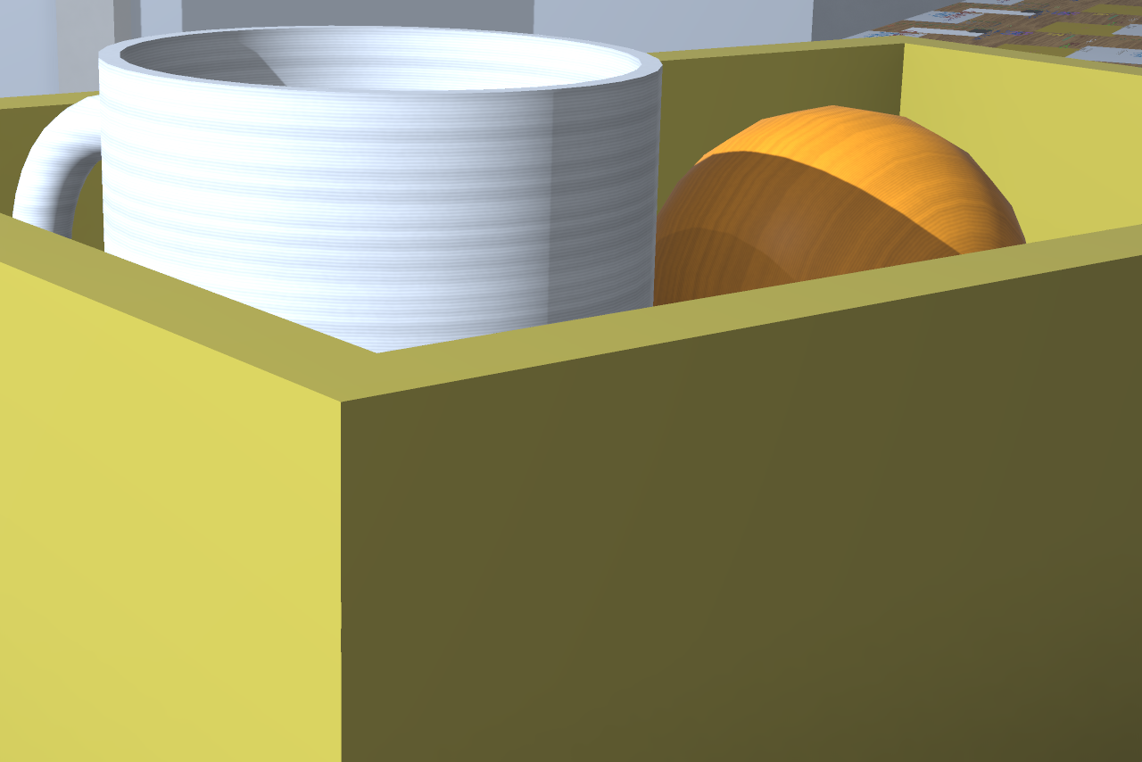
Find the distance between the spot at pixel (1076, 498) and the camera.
Its depth is about 277 mm.
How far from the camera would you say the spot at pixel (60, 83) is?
I'd estimate 3632 mm.
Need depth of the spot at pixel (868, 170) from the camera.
Roughly 363 mm.
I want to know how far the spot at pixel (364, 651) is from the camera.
Around 206 mm.
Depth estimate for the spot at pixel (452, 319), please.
I'd say 280 mm.
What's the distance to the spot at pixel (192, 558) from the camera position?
Estimated at 225 mm.
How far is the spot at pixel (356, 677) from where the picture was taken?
That's 207 mm.
